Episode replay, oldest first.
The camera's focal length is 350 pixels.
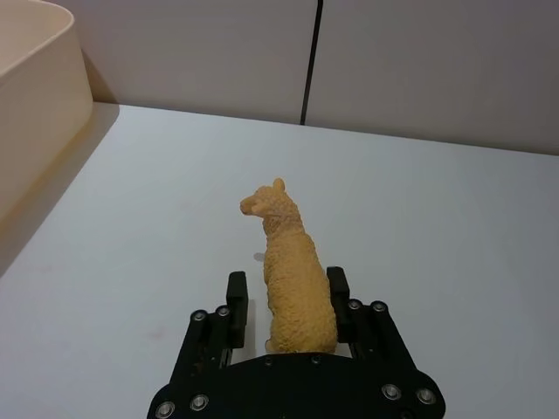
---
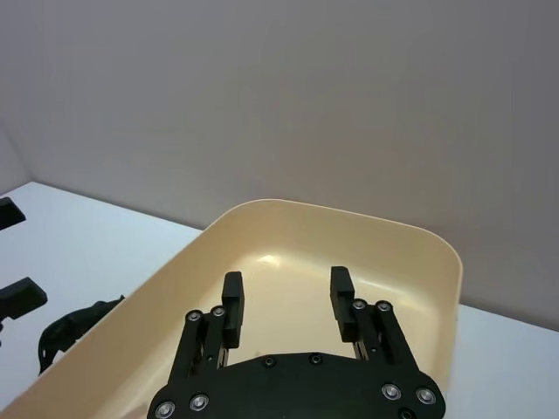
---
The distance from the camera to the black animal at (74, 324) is 32.2 centimetres.
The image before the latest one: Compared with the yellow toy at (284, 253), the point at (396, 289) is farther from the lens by 5.0 centimetres.
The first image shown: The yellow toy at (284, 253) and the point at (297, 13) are 20.0 centimetres apart.
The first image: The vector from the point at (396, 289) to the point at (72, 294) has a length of 18.6 centimetres.
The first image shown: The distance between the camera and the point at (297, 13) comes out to 26.2 centimetres.
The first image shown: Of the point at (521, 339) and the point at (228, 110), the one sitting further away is the point at (228, 110).
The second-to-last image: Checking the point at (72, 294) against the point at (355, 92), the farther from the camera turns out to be the point at (355, 92).
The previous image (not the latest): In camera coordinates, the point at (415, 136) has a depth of 32.7 centimetres.
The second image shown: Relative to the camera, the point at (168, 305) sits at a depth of 33.1 centimetres.
